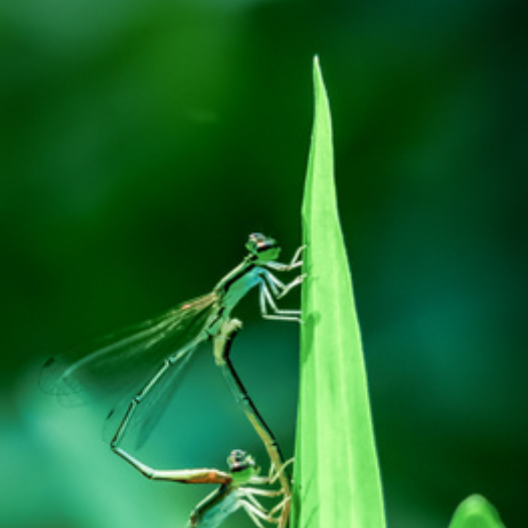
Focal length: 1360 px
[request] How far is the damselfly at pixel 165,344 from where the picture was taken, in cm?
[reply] 10.8
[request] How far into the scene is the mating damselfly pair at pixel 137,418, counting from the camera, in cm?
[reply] 10.7
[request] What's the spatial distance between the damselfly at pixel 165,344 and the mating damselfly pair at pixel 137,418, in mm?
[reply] 6
